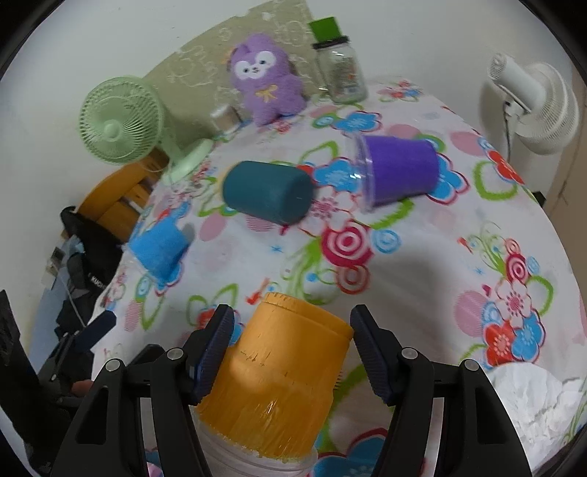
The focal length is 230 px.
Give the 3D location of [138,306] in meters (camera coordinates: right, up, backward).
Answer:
(-0.240, -0.088, -0.288)

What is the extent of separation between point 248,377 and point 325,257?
0.14 m

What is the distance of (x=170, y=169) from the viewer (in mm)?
483

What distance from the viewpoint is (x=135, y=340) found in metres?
0.25

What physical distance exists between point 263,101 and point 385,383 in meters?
0.50

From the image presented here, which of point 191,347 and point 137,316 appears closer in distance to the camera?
point 191,347

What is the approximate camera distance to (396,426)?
42 millimetres

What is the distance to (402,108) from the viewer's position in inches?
11.75

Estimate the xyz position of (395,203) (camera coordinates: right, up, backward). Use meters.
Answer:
(0.104, 0.047, -0.206)

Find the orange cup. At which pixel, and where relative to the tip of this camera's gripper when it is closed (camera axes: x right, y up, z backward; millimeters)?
(283, 382), offset (-4, -14, 53)

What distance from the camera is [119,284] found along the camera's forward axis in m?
0.35

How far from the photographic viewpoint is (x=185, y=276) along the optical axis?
274 mm

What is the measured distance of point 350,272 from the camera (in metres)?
0.19

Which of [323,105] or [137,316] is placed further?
[323,105]

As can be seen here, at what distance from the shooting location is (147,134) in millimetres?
355

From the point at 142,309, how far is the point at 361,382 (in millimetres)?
311

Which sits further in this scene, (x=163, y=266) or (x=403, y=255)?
(x=163, y=266)

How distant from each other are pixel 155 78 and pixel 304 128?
17.75 inches
